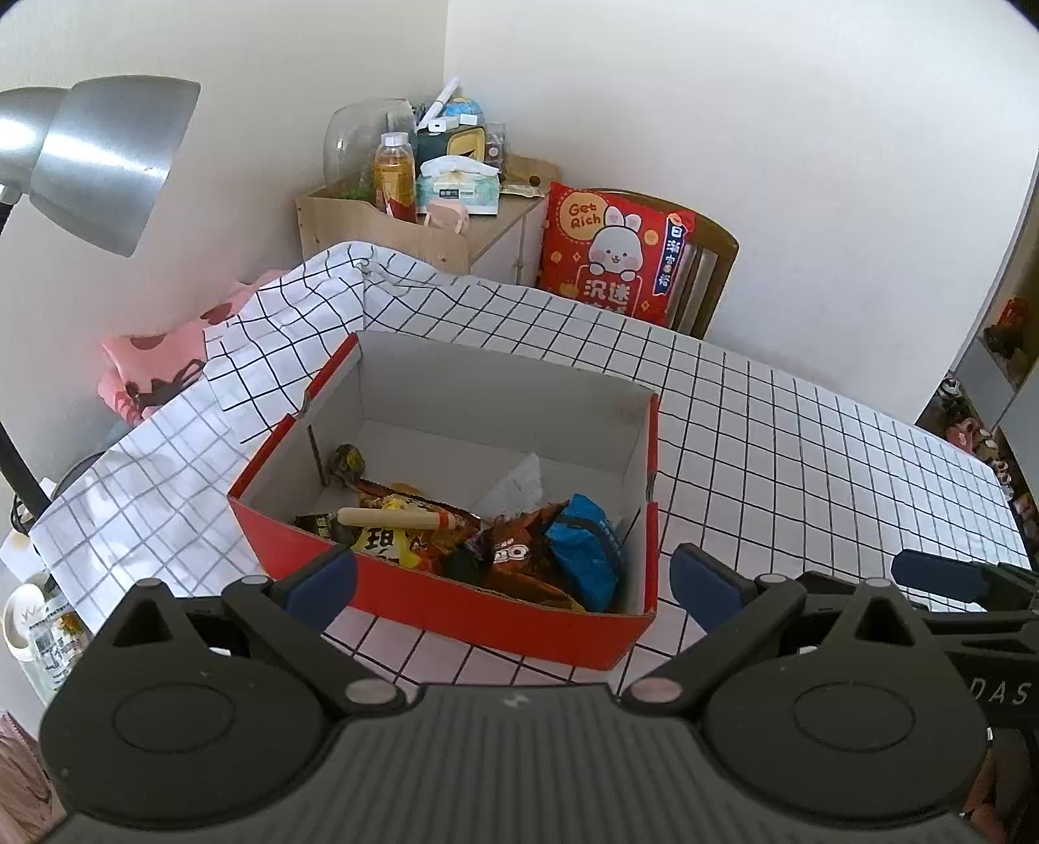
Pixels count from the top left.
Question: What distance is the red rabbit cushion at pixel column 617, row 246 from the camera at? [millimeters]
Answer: 1050 mm

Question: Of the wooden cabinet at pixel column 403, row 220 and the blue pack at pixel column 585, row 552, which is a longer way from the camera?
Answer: The wooden cabinet

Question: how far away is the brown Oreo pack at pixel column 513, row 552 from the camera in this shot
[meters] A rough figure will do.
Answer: 0.31 m

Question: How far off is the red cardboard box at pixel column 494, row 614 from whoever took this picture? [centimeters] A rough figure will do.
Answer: 27 cm

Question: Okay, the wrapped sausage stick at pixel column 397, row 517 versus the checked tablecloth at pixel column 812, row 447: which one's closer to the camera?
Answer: The wrapped sausage stick

